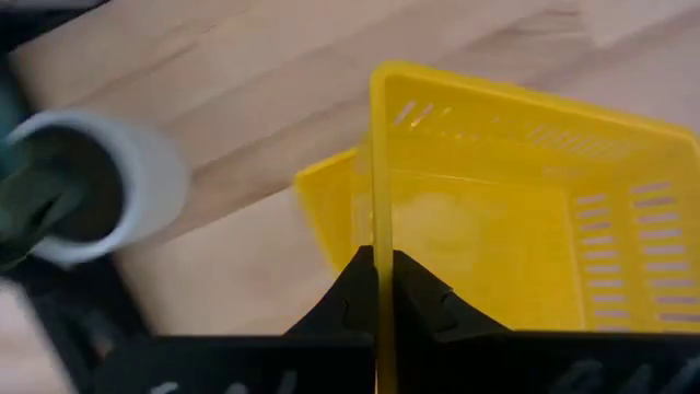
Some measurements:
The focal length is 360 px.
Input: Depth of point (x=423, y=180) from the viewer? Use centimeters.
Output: 17.6 centimeters
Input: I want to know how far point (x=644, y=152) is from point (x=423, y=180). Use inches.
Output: 4.1 inches
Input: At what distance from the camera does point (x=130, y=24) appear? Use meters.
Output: 0.280 meters
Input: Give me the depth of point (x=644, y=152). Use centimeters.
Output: 16.5 centimeters
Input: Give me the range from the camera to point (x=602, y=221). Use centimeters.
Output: 18.6 centimeters
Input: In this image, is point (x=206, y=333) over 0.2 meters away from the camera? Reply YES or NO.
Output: YES
